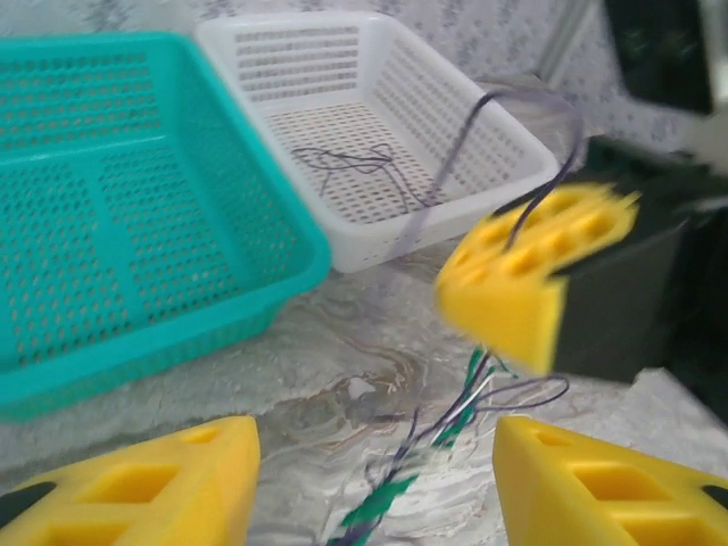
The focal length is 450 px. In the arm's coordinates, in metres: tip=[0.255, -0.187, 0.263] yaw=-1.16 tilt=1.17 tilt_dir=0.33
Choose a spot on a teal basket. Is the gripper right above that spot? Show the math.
Teal basket: at (157, 236)
Where the gripper would land: below the picture
Error right in the picture ~ -0.164 m
Error up in the picture ~ 0.265 m
Picture right, in the arm's axes = (cos(yaw), sin(yaw)) = (cos(-1.16), sin(-1.16)) = (0.399, -0.917)
Picture up, in the arm's axes = (-sin(yaw), cos(yaw)) = (0.917, 0.399)
Move = error right * picture right + error up * picture up = -0.164 * (0.399, -0.917) + 0.265 * (0.917, 0.399) = (0.178, 0.256) m
Target = tip + move = (0.255, -0.187) + (0.178, 0.256) = (0.433, 0.069) m
Length of the move = sqrt(0.178**2 + 0.256**2) = 0.312 m
Lined up (within 0.02 m)? 0.312 >= 0.02, so no
